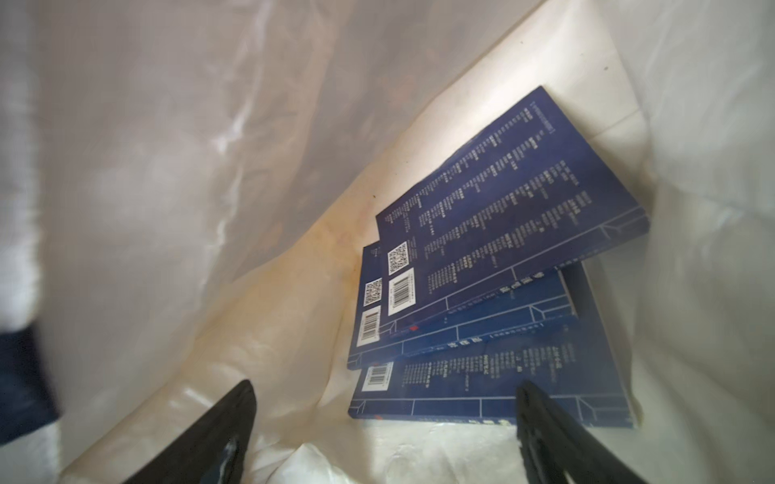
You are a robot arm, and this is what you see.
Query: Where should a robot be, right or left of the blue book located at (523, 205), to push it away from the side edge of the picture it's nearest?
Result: right
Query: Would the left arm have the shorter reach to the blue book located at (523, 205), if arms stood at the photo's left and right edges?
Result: no
